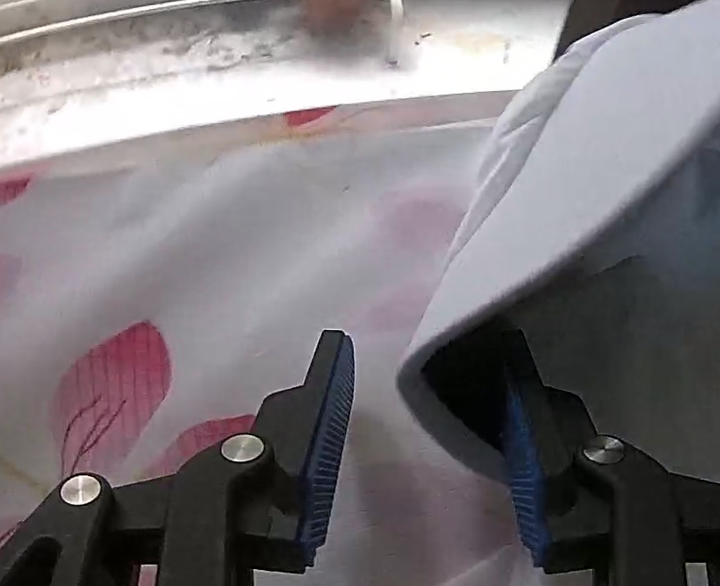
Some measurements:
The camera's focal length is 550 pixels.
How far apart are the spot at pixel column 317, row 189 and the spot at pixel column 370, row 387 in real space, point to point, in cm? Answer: 6.4 cm
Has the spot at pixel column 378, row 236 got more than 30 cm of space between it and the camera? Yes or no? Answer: no
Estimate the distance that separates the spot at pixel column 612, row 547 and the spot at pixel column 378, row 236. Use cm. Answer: 11.1 cm
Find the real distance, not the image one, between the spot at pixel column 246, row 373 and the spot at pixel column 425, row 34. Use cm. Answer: 143.3 cm
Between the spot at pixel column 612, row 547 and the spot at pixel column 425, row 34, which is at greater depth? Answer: the spot at pixel column 425, row 34
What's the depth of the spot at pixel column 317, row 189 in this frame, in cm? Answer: 16.6 cm
